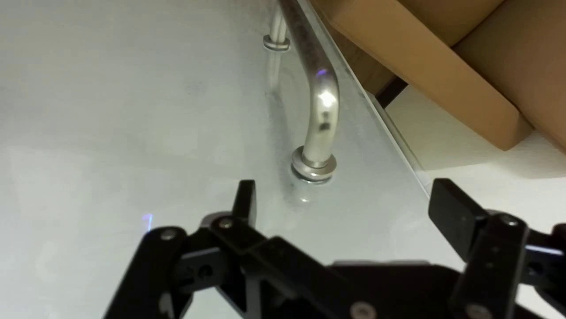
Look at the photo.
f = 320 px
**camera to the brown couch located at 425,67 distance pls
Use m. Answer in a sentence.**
The distance from the camera to the brown couch located at 425,67 is 0.736 m.

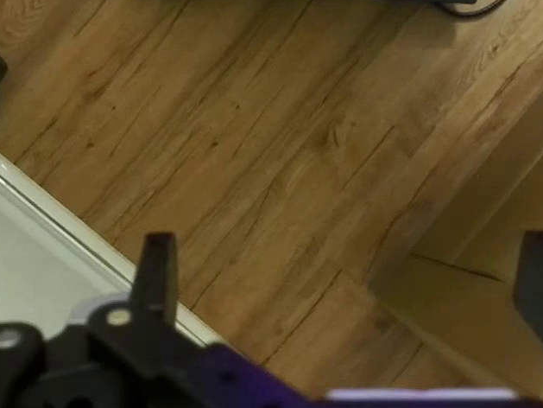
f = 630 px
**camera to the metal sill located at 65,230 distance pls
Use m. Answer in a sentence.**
The distance from the camera to the metal sill located at 65,230 is 1.128 m.

